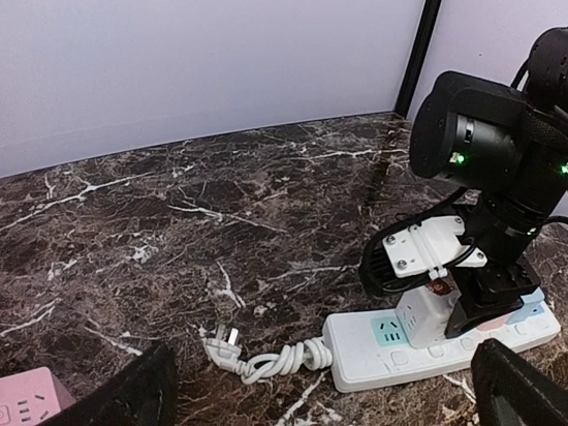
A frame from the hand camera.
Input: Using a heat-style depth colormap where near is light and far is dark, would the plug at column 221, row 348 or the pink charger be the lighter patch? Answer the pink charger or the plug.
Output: the pink charger
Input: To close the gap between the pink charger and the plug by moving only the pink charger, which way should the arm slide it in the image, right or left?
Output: right
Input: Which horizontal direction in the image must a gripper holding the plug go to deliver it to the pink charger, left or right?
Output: left
